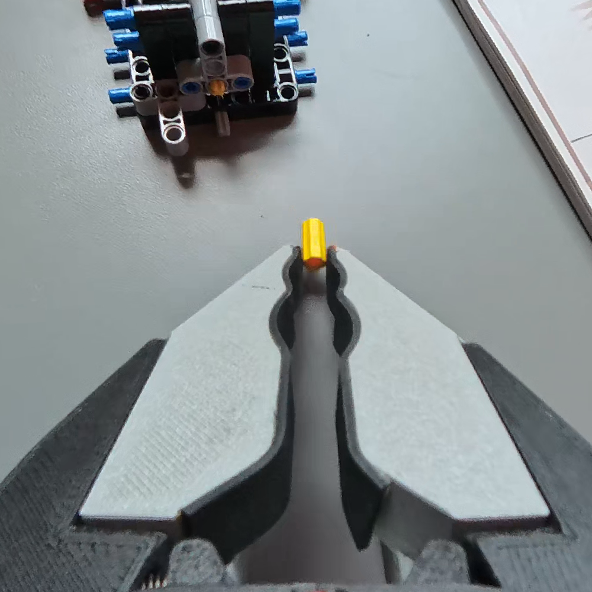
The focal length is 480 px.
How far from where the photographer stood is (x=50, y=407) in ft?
0.471

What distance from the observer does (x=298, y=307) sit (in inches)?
6.12

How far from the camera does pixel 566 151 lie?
170 millimetres

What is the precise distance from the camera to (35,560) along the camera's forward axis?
60 mm

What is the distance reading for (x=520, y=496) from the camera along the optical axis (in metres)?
0.066

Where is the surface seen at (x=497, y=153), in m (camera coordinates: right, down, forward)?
(0.076, -0.053, 0.175)

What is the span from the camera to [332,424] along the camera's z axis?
145mm

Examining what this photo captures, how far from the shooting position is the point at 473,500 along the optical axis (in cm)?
6.5

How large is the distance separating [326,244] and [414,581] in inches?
4.59

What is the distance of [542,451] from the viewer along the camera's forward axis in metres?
0.072

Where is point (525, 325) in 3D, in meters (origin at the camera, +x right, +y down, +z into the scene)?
(0.078, 0.010, 0.157)

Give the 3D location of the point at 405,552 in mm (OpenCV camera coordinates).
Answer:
(17, 39, 72)

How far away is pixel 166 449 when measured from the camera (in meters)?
0.074
